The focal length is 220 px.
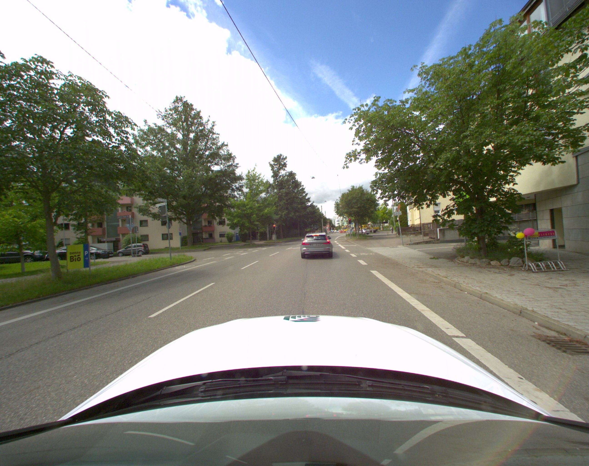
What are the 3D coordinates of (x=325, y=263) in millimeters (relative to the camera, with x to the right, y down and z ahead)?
(1281, 1496, 10612)

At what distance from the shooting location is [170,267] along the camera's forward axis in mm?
12816

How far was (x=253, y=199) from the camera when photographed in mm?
34963

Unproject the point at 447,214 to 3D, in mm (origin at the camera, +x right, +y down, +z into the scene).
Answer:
(6720, -782, 9966)

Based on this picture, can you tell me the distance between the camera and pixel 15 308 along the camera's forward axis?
6.04m

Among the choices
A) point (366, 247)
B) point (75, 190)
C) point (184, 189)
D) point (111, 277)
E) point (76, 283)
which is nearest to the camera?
point (76, 283)

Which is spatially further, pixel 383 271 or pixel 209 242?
pixel 209 242

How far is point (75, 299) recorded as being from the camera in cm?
649

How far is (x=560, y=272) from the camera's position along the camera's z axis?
6.59 m

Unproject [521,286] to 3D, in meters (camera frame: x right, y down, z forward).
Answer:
(5.61, 1.36, 5.54)

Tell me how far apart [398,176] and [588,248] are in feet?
25.9

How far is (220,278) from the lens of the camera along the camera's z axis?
807 centimetres

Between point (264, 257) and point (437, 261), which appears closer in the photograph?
point (437, 261)

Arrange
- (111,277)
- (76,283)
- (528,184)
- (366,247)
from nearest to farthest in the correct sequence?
1. (76,283)
2. (111,277)
3. (528,184)
4. (366,247)

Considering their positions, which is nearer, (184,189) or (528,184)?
(528,184)

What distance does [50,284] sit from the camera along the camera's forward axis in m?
7.86

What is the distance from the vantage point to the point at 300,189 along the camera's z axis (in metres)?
55.8

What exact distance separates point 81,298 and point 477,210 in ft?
48.0

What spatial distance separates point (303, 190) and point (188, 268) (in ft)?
154

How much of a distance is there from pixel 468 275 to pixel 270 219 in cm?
2902

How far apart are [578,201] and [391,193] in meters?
7.30

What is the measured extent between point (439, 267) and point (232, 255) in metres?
15.4

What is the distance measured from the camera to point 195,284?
735 cm
